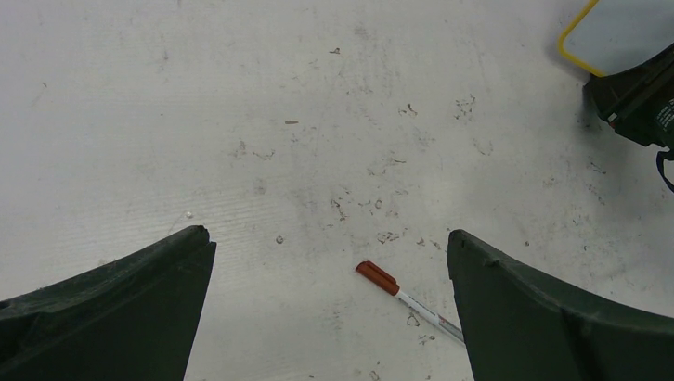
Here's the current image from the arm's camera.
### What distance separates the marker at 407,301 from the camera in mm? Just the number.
368

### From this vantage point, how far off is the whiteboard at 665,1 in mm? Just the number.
403

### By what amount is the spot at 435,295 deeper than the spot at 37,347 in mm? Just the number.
313

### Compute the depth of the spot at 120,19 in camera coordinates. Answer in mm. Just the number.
356

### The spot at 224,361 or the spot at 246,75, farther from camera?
spot at 246,75

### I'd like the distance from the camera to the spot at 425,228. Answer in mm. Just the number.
391

